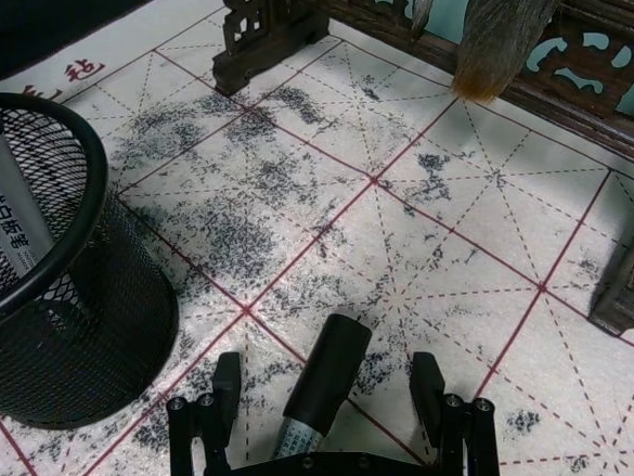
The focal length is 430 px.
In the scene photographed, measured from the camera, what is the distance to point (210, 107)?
0.27 m

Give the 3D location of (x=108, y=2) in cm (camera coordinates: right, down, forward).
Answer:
(-16.7, -18.9, 33.2)

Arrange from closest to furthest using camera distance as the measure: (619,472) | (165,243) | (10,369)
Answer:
(10,369)
(619,472)
(165,243)

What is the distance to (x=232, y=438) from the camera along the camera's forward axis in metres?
0.17

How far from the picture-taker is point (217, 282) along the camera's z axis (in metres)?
0.20

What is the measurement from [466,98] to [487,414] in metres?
0.13

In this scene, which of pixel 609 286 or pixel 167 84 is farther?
pixel 167 84

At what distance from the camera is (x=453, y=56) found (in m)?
0.20

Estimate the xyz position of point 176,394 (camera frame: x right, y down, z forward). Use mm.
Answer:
(-58, 64, 175)

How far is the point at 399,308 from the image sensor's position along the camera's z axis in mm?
196

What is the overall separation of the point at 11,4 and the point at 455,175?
0.37 meters

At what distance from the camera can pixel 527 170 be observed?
242mm

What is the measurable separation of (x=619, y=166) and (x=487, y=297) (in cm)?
12.5

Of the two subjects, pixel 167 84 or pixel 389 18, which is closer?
pixel 389 18

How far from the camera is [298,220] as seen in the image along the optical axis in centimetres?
22.1

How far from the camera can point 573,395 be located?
0.18 metres

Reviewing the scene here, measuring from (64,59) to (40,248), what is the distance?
0.703ft

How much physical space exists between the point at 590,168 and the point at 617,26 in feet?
0.35

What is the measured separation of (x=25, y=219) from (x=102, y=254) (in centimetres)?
3.8

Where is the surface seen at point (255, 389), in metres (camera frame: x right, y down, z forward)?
(-0.026, 0.063, 0.177)

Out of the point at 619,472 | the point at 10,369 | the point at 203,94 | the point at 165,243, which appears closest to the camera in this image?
the point at 10,369

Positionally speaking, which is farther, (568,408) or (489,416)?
(568,408)

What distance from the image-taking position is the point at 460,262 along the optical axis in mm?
209
